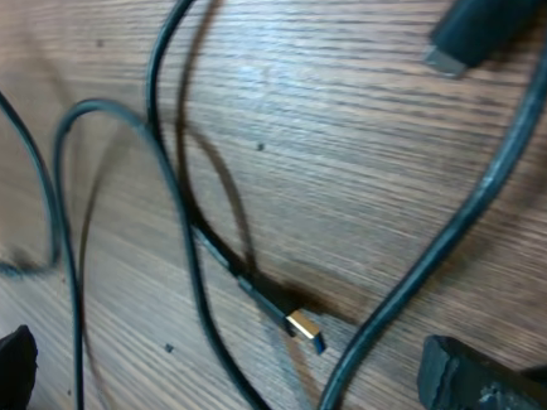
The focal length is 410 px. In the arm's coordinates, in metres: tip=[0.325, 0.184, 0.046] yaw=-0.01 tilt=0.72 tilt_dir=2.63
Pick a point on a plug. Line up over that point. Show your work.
Plug: at (276, 302)
Going straight down, the gripper lands at: (339, 290)
Offset right in the picture ~ -0.019 m
Offset up in the picture ~ -0.004 m
Picture right, in the arm's axes = (cos(yaw), sin(yaw)) = (cos(-0.01), sin(-0.01)) = (1.000, -0.010)
Picture up, in the arm's axes = (-sin(yaw), cos(yaw)) = (0.010, 1.000)
Move = offset right * picture right + offset up * picture up = -0.019 * (1.000, -0.010) + (-0.004) * (0.010, 1.000) = (-0.019, -0.004) m
New position = tip + move = (0.325, 0.184) + (-0.019, -0.004) = (0.306, 0.180) m
Distance to move = sqrt((-0.019)**2 + (-0.004)**2) = 0.019 m
Lined up already (within 0.02 m)? 0.019 < 0.02, so yes
